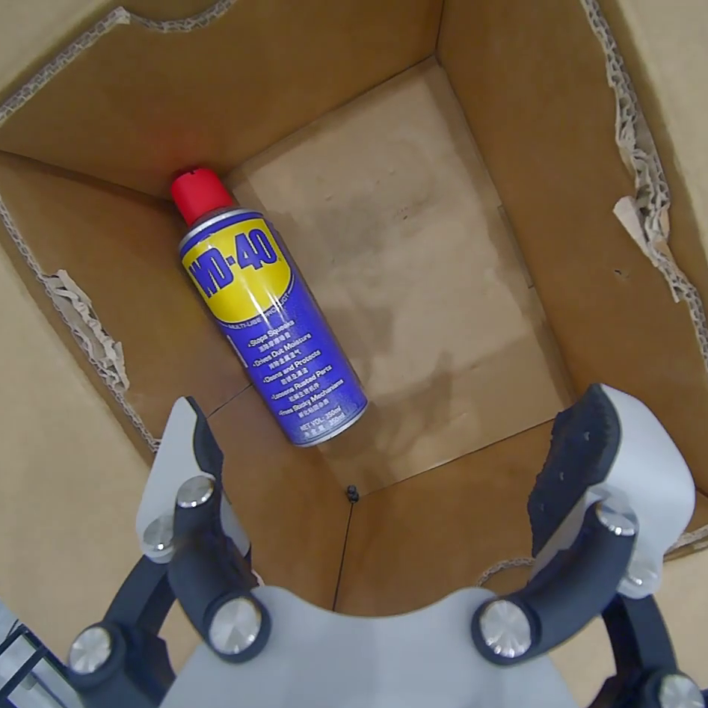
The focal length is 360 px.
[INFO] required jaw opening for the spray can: 62 mm.
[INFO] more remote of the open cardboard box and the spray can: The spray can.
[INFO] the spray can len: 194 mm.
